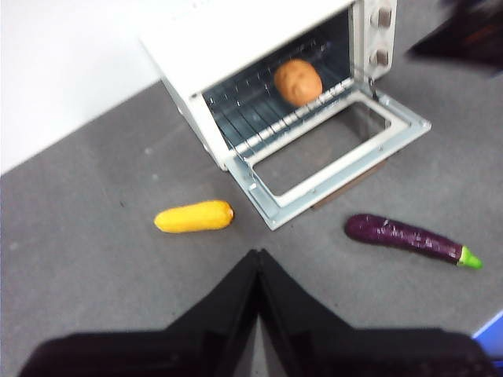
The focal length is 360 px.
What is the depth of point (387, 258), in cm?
49.0
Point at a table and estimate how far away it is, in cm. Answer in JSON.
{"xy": [93, 259], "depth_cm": 60.6}
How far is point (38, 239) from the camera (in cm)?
65.9
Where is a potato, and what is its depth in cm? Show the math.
Pixel: (299, 81)
Edge pixels: (285, 63), (311, 101)
Span in pixels = √((311 − 285)² + (101 − 63)²) = 46 px
Real span ≈ 7.8 cm
Distance = focal length × real span ÷ span in pixels = 360 × 7.8 ÷ 46 = 61.0 cm
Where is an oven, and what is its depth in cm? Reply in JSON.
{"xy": [236, 31], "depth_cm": 50.5}
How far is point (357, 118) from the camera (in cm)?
63.2
